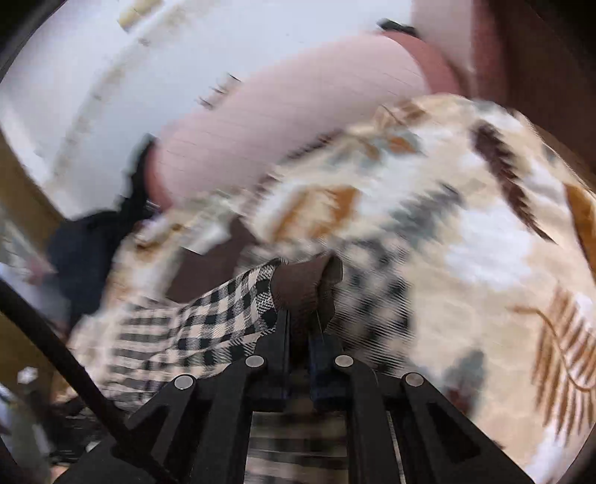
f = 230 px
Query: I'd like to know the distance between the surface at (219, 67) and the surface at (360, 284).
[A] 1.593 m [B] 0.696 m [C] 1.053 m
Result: [B]
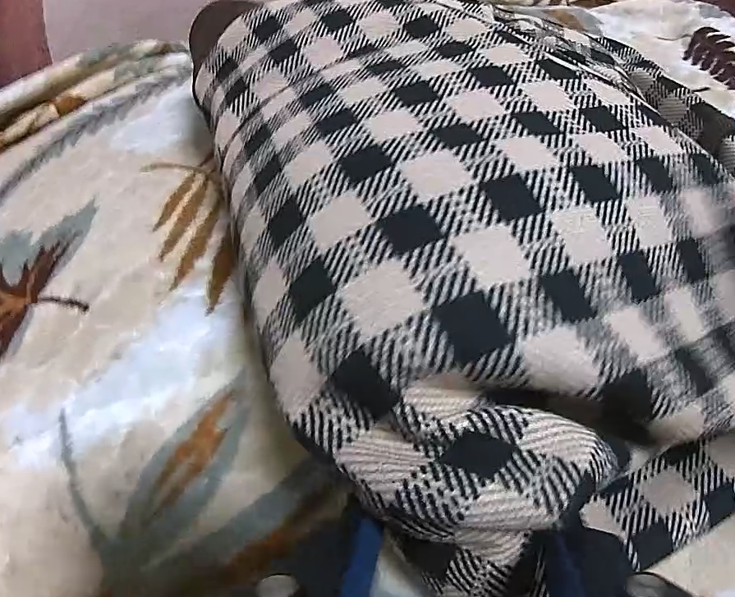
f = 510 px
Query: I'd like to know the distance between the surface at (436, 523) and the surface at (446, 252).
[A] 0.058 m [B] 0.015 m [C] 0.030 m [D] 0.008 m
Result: [A]
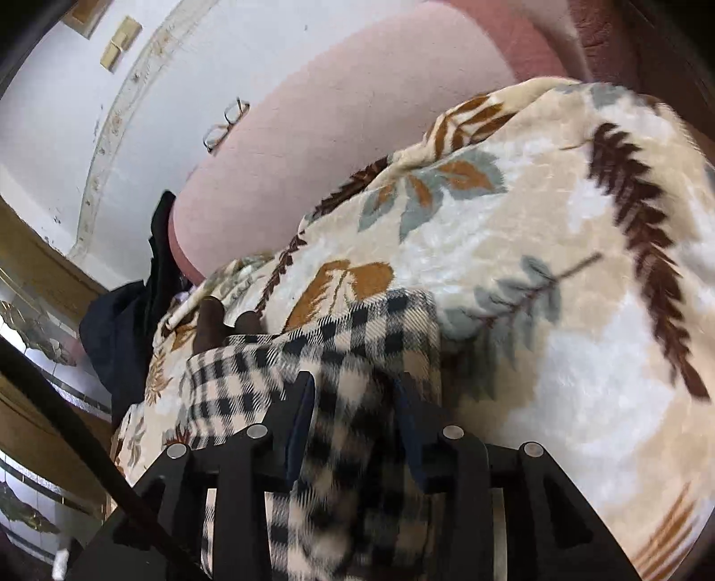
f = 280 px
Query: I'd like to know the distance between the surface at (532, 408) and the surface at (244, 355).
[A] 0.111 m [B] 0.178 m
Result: [B]
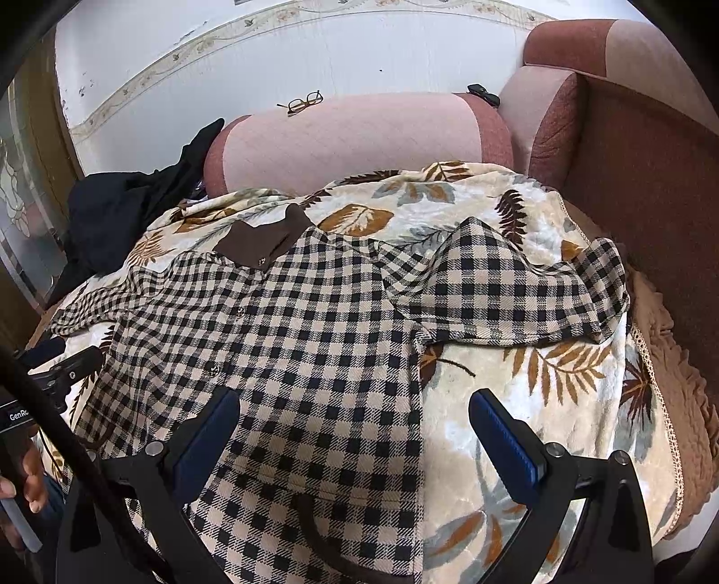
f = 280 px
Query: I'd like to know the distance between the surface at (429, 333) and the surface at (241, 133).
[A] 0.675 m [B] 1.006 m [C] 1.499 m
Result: [A]
